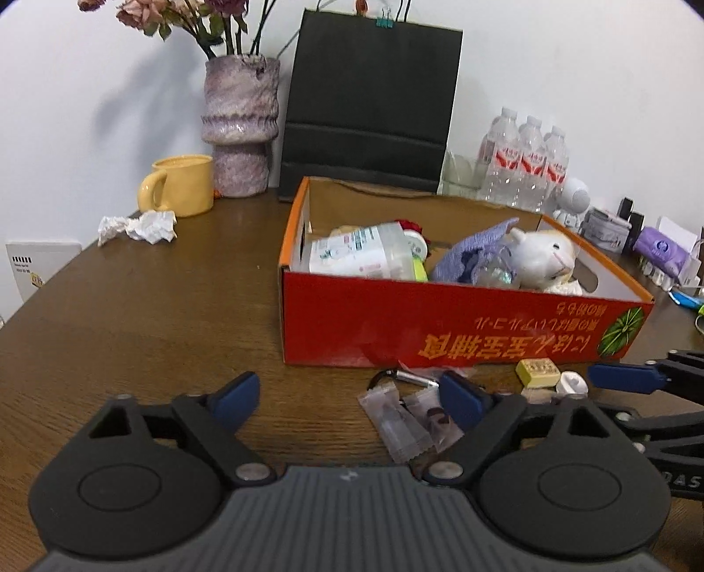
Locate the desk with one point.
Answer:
[154,317]

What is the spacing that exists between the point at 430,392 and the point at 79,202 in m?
0.877

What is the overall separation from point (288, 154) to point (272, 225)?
0.141 m

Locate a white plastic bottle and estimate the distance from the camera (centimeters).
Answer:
[365,255], 23.5 centimeters

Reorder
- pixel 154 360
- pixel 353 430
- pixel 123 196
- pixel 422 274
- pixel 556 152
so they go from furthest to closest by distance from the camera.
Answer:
pixel 123 196
pixel 556 152
pixel 422 274
pixel 154 360
pixel 353 430

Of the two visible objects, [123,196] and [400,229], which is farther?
[123,196]

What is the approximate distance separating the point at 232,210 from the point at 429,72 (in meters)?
0.369

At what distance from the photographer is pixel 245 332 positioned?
9.20 inches

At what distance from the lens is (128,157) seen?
0.552 m

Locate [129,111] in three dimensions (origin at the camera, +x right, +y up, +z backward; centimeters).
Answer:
(-47.2, 38.8, -50.0)

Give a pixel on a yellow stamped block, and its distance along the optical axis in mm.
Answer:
[538, 373], 208 mm

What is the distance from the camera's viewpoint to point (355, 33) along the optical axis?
0.387m

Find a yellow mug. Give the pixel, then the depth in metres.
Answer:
[183, 185], 0.396 metres

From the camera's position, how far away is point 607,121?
1.701 ft

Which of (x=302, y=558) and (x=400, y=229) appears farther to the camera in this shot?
(x=400, y=229)

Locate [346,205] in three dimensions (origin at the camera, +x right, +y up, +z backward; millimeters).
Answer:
(-6, 105, -380)

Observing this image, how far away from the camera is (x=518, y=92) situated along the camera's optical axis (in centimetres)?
51.2

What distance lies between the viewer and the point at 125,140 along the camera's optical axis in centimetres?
53.2

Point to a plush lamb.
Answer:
[544,255]

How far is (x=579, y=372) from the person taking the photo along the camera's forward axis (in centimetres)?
23.0

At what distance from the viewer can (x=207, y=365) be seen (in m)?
0.200

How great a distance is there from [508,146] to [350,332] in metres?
0.540
